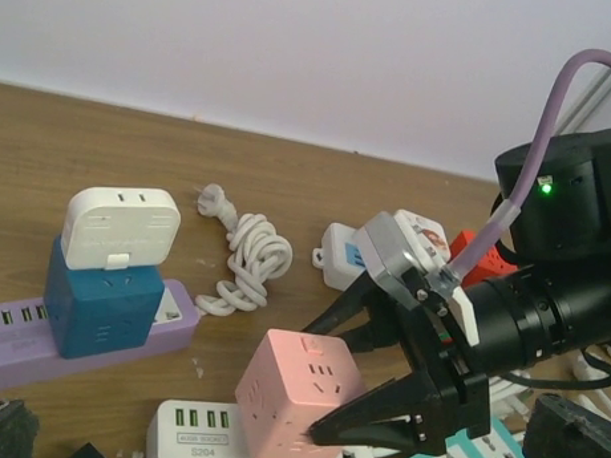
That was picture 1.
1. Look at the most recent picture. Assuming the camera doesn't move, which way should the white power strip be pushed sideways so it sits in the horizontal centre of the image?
right
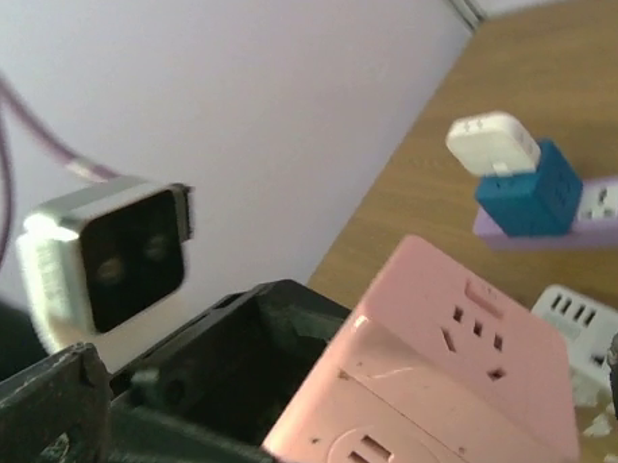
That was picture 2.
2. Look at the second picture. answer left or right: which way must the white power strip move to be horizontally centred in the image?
left
